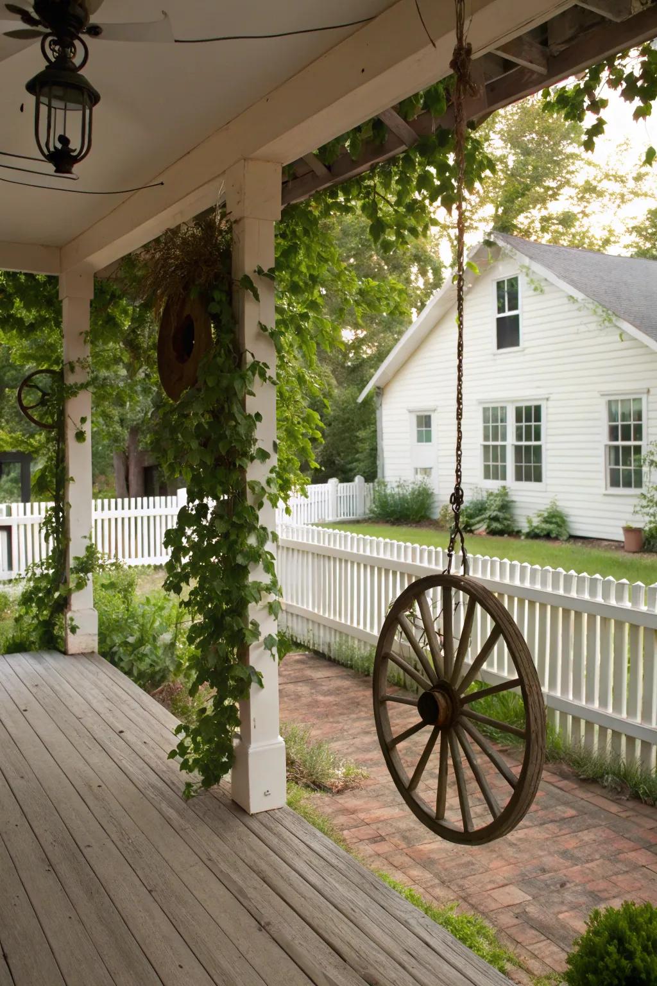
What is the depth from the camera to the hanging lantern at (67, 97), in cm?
225.0
